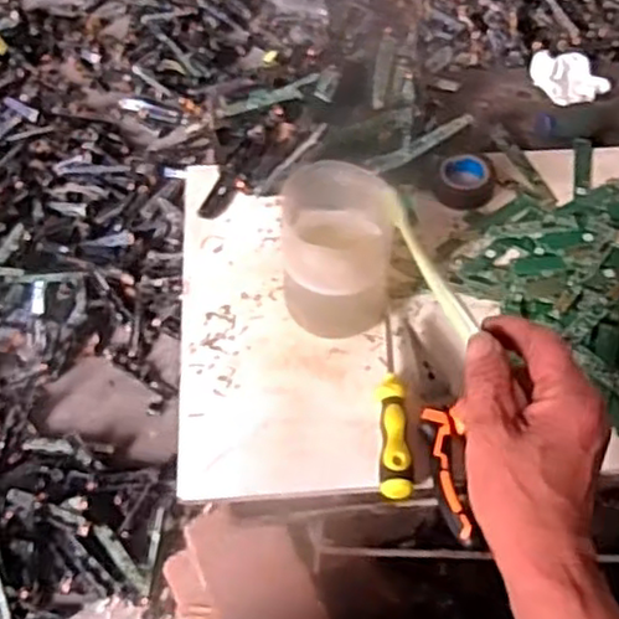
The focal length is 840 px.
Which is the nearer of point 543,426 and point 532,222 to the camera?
point 543,426

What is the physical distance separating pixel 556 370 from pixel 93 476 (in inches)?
27.14

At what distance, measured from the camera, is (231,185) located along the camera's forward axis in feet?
2.177

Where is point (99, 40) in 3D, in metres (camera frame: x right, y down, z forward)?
(-0.354, -0.455, 1.415)

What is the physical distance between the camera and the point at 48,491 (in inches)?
37.36

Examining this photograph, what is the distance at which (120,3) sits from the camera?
1.473 meters

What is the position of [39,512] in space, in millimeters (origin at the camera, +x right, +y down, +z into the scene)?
(-296, 223, 931)

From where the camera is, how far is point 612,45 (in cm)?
134.8

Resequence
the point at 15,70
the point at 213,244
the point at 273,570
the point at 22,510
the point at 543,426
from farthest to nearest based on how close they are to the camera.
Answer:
1. the point at 15,70
2. the point at 22,510
3. the point at 273,570
4. the point at 213,244
5. the point at 543,426

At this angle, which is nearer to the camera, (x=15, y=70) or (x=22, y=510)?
(x=22, y=510)

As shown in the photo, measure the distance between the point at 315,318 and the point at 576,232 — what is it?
21.6 cm

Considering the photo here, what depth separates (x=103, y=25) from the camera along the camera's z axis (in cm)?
143.4

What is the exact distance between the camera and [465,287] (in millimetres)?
612

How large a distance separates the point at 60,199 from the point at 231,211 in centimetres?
62.9

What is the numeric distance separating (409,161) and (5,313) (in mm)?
647

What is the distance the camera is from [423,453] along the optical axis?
0.530m

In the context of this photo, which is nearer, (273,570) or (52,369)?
(273,570)

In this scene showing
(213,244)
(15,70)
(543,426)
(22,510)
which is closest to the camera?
(543,426)

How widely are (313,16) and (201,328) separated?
1036mm

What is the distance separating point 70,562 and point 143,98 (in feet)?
2.456

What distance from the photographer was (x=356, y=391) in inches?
22.10

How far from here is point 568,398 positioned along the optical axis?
394 mm

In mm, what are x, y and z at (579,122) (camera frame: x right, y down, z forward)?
(228, -158, 697)
